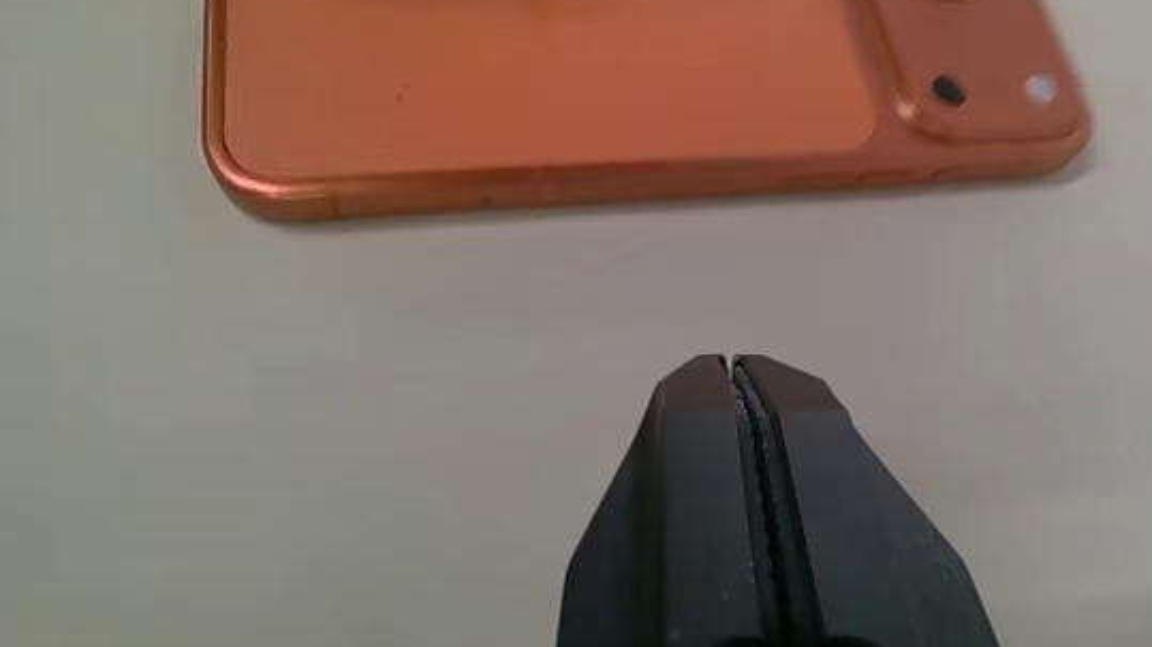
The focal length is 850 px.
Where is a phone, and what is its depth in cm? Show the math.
Position in the image: (911, 54)
Edge pixels: (206, 34), (1052, 34)
Apparent size = 1052 - 206 = 846 px
Physical size ≈ 18.2 cm
Distance = focal length * physical size / apparent size = 850 * 18.2 / 846 = 18.3 cm
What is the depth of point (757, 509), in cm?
6.9
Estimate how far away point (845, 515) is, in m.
0.07
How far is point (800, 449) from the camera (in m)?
0.07
